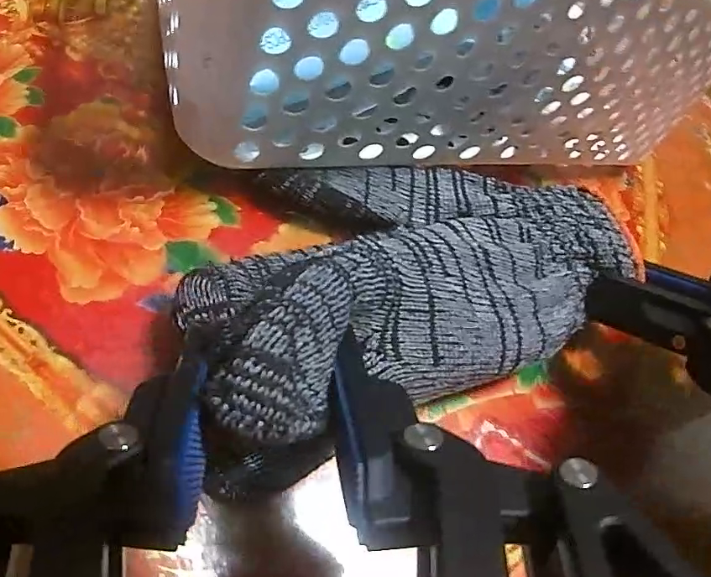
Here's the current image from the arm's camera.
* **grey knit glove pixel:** [451, 295]
